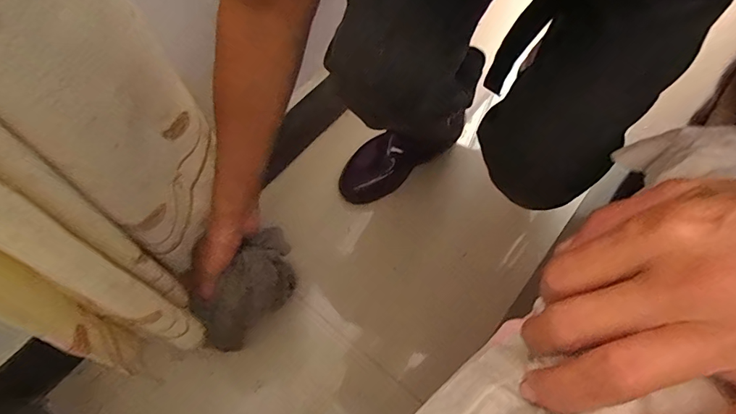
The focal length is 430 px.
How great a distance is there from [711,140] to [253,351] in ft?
1.837

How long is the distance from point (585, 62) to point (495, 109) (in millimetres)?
105

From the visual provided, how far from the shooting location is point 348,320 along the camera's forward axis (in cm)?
64.3

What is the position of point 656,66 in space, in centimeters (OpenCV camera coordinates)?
(27.6, -13.5, 40.9)

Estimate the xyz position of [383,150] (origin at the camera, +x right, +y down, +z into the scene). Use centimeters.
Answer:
(2.6, -9.3, 70.0)

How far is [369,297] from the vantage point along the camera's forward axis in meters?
0.660

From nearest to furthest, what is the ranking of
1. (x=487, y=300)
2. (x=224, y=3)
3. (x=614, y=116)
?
(x=224, y=3), (x=614, y=116), (x=487, y=300)

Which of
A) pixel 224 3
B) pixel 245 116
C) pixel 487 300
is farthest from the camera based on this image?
pixel 487 300

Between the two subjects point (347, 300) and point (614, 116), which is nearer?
point (614, 116)

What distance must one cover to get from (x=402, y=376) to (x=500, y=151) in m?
0.342

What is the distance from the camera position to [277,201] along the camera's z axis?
701 mm

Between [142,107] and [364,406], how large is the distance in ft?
1.544

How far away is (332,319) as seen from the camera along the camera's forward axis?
2.104ft

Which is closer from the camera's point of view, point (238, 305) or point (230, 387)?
point (238, 305)

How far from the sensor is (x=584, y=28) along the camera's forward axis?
43.3cm

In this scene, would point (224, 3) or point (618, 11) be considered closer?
point (224, 3)

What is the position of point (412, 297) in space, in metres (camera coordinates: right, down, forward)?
(0.069, 0.139, 0.658)

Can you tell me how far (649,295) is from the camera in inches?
5.71

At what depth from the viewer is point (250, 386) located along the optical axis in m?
0.585

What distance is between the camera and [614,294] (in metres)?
0.150

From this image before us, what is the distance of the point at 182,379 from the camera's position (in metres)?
0.576

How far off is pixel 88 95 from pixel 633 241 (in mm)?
294

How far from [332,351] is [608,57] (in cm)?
50.0
